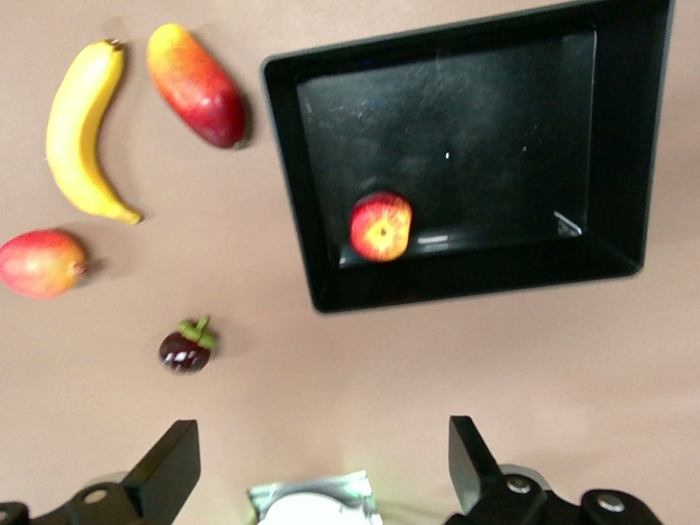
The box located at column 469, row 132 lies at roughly 17.7 inches from the camera.
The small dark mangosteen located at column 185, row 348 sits 20.4 inches from the camera.
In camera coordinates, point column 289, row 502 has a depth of 26.1 inches.
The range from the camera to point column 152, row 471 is 4.6 inches.
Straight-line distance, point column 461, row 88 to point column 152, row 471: 17.0 inches.
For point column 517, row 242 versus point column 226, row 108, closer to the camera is point column 226, row 108.
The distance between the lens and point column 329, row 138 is 18.0 inches.
